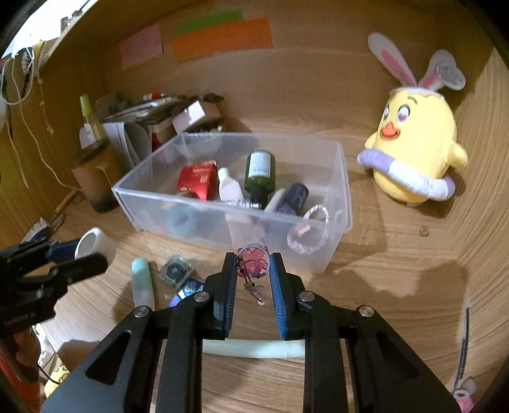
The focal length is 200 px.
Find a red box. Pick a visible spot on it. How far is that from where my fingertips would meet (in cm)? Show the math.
Where the fingertips would meet: pixel (252, 264), depth ~ 12.9 cm
Red box: pixel (197, 179), depth ~ 28.2 cm
Forward = object depth - fingertip depth = 28.2 - 12.9 = 15.3 cm
Right of the fingertips ~ -8.0 cm
Down from the fingertips ~ -8.2 cm
Distance = sqrt(forward**2 + right**2 + down**2) = sqrt(15.3**2 + (-8.0)**2 + (-8.2)**2) = 19.1 cm
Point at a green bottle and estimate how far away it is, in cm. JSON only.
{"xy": [260, 170], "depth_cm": 24.5}
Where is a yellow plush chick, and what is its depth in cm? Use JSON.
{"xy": [414, 149], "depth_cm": 17.0}
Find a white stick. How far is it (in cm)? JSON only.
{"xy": [251, 348], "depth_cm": 12.5}
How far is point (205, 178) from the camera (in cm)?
28.1
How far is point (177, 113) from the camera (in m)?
0.319
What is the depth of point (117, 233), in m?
0.250
